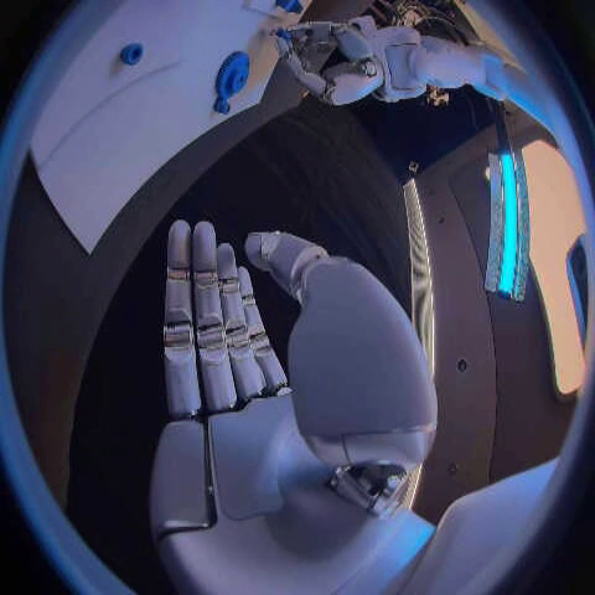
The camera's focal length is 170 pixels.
Measured from the camera, pixel [441, 268] is 1.54 metres away.
Measured from the camera, pixel [417, 155] is 2.07 metres away.
Measured from the camera, pixel [438, 288] is 1.53 metres away.
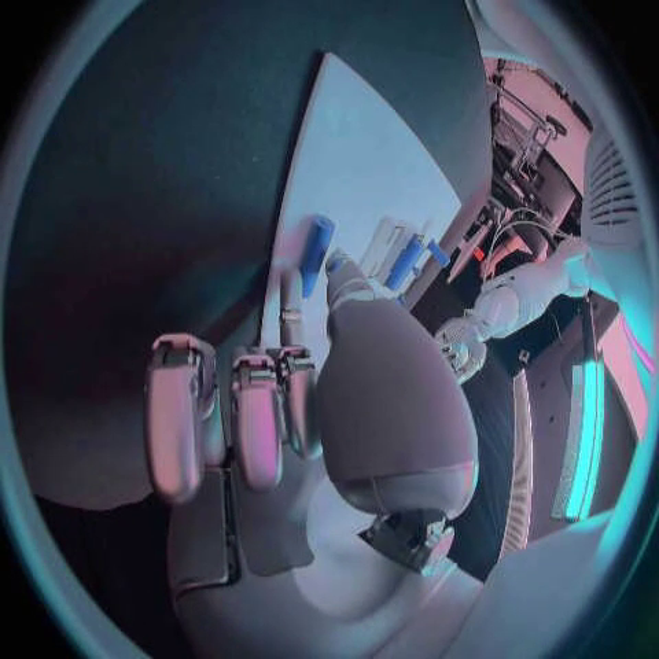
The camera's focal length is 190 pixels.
Measured from the camera, pixel [225, 192] is 0.07 metres away.
Measured from the camera, pixel [455, 150] is 0.15 metres away.
Measured from the camera, pixel [304, 143] is 0.07 metres away.
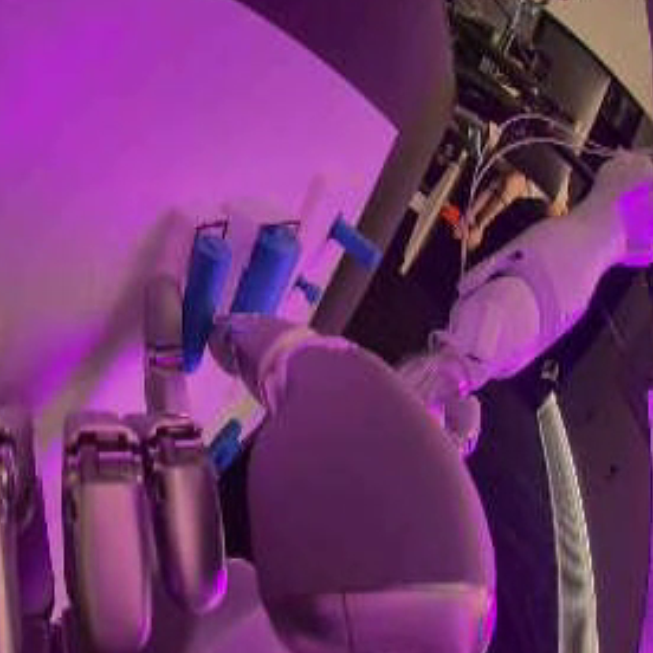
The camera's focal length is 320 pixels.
Measured from the camera, pixel [202, 119] is 0.10 metres away.
Measured from the camera, pixel [157, 268] is 0.12 metres away.
Measured from the camera, pixel [119, 382] is 0.12 metres away.
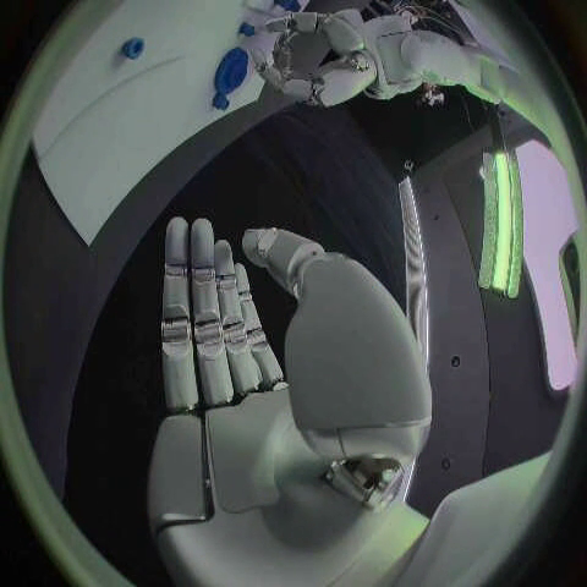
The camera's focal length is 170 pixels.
Measured from the camera, pixel [407, 217] is 2.24 metres away.
Measured from the camera, pixel [410, 226] is 2.14 metres away.
Measured from the camera, pixel [428, 297] is 1.53 metres away.
